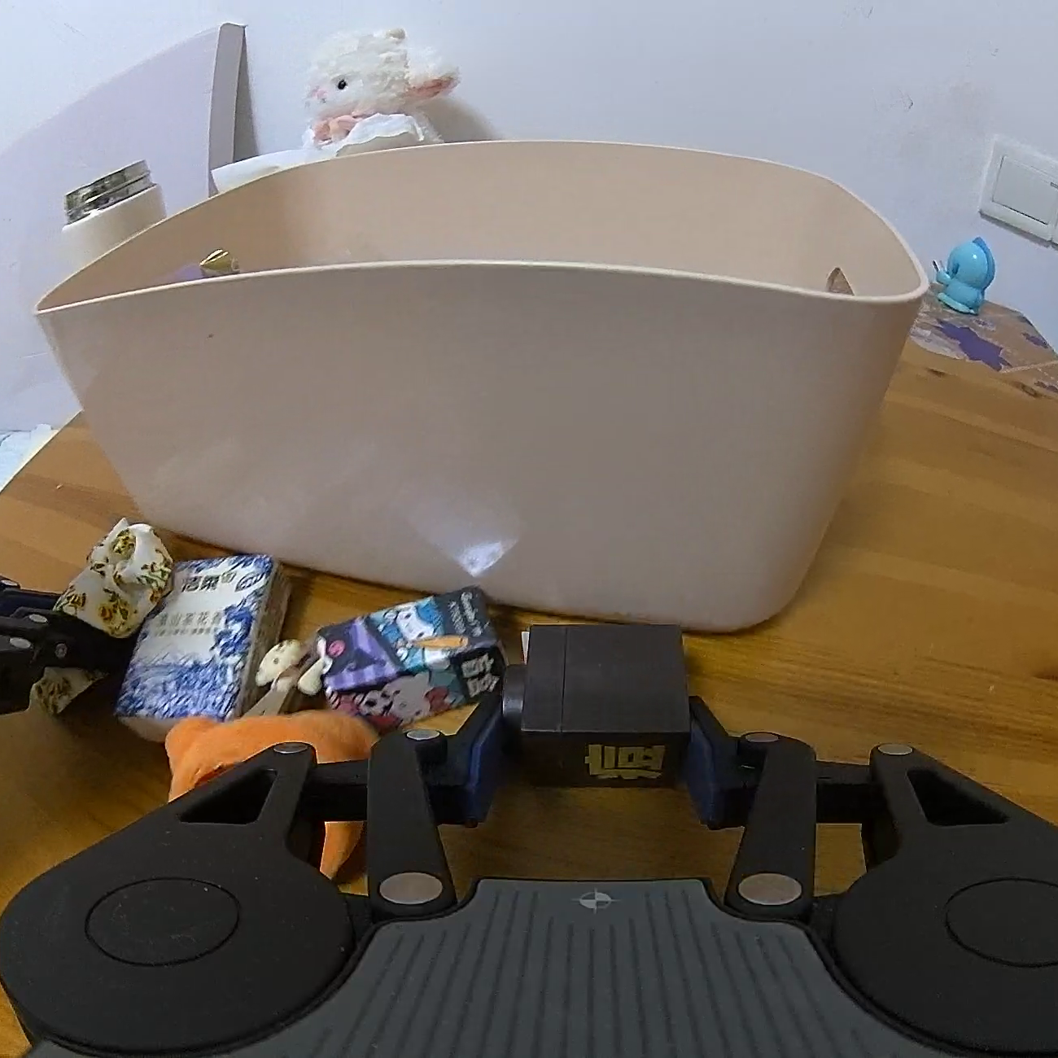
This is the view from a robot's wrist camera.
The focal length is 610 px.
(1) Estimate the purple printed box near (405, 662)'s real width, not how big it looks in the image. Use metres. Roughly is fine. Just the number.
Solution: 0.03
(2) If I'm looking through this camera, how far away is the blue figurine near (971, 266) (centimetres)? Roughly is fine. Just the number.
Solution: 40
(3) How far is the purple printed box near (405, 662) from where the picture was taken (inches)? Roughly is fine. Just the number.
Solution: 6
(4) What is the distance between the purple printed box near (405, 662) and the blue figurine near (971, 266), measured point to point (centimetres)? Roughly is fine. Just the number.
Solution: 53
